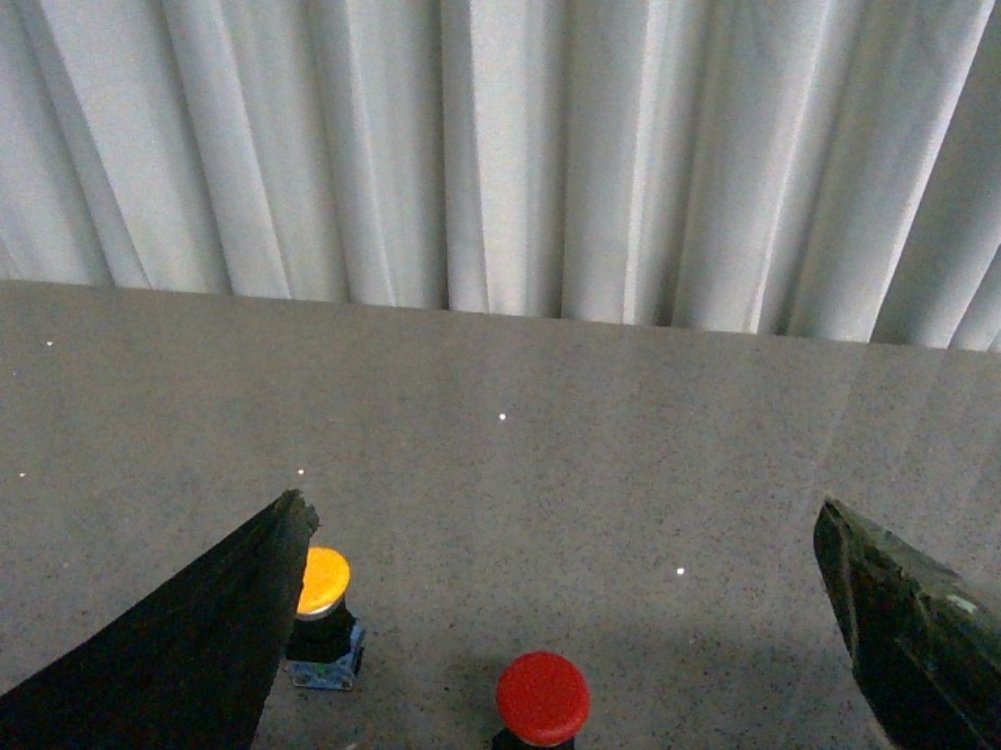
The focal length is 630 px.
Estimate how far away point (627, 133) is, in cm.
59.9
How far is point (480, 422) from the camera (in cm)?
54.9
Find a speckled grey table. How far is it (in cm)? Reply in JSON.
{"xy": [626, 453], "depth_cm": 50.9}
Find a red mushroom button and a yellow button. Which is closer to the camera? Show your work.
Red mushroom button: pixel (543, 694), depth ≈ 25.9 cm
Yellow button: pixel (324, 583), depth ≈ 30.2 cm
Compare the depths: 25.9 < 30.2
Closer to the camera: red mushroom button
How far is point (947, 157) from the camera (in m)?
0.58
